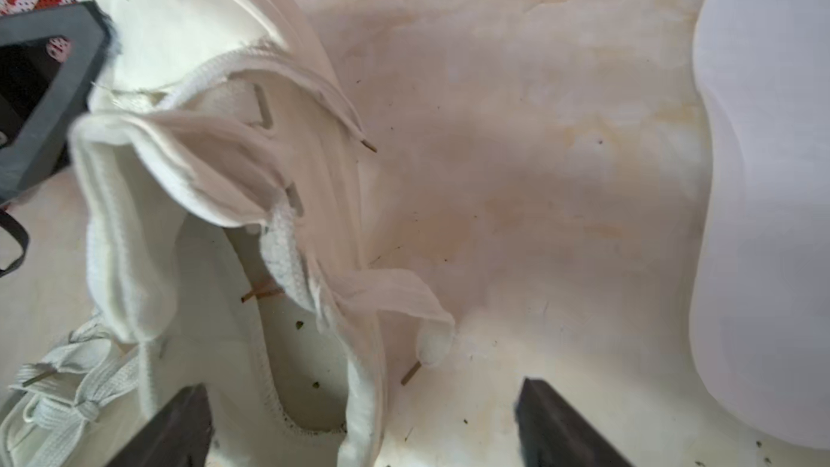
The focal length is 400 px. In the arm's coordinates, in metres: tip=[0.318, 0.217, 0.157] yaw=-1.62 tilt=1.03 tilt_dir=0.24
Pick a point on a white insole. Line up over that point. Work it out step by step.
White insole: pixel (804, 185)
Going straight down, the gripper lands at: (482, 424)
Offset right in the picture ≈ 0.161 m
Offset up in the picture ≈ 0.090 m
Picture right, in the arm's axes = (cos(yaw), sin(yaw)) = (cos(-1.62), sin(-1.62)) = (-0.049, -0.999)
Picture up, in the arm's axes = (-sin(yaw), cos(yaw)) = (0.999, -0.049)
Move = offset right × picture right + offset up × picture up = 0.161 × (-0.049, -0.999) + 0.090 × (0.999, -0.049) = (0.082, -0.165) m
New position = tip + move = (0.318, 0.217) + (0.082, -0.165) = (0.400, 0.052) m
Distance to move = √(0.082² + (-0.165)²) = 0.184 m
Lined up to begin with (within 0.02 m)? 0.184 ≥ 0.02, so no
